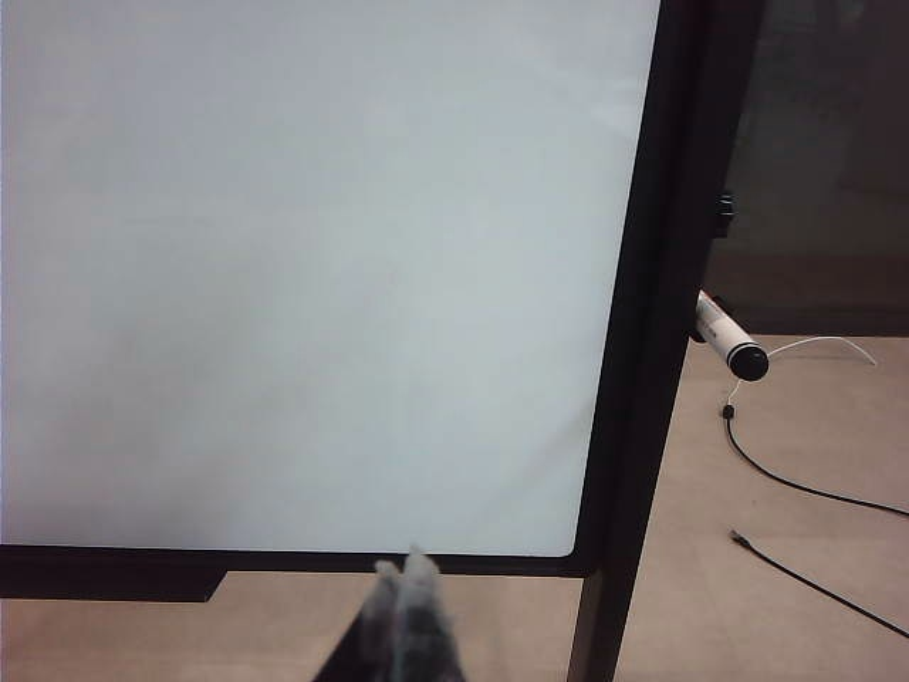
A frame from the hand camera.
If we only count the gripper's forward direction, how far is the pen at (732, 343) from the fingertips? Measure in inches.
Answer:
6.9 inches
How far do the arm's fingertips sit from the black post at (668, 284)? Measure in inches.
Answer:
9.3 inches
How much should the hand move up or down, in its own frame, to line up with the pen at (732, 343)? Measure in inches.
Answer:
down: 2.5 inches
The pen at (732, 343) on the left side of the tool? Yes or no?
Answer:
no
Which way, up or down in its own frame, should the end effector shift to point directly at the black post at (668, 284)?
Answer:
down
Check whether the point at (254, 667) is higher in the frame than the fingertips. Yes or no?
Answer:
no
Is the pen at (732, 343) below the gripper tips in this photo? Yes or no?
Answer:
no
